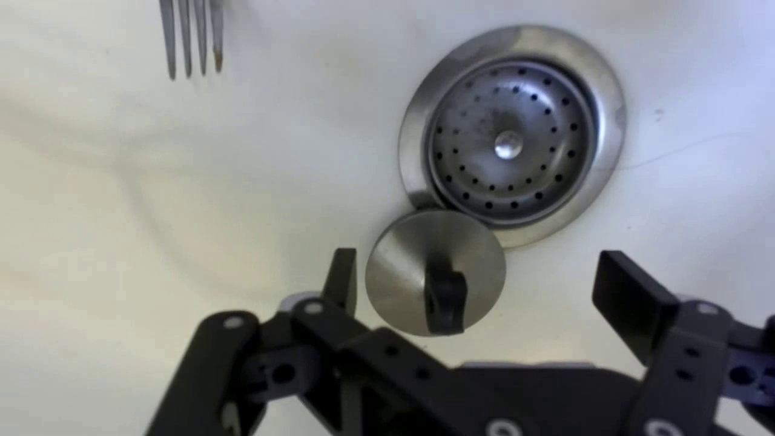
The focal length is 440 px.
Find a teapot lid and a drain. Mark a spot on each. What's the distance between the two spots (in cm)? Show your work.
Teapot lid: pixel (412, 272), depth ≈ 23.7 cm
Drain: pixel (508, 146), depth ≈ 22.1 cm
Gap across the image ≈ 8.0 cm
Depth gap = 23.7 - 22.1 = 1.6 cm
Distance = √(gap across the image² + depth gap²) = √(8.0² + 1.6²) = 8.2 cm
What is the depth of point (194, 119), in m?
0.203
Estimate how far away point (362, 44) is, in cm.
19.4
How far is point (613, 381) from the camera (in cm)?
9.2
